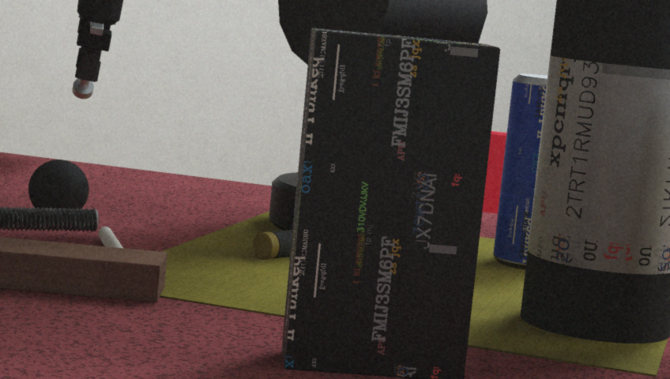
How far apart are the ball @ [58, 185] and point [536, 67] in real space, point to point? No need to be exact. 422cm
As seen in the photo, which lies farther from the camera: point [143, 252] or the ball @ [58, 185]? The ball @ [58, 185]
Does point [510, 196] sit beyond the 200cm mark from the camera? No
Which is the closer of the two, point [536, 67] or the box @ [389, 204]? The box @ [389, 204]
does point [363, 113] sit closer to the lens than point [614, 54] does Yes
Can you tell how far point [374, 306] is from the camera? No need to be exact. 70cm
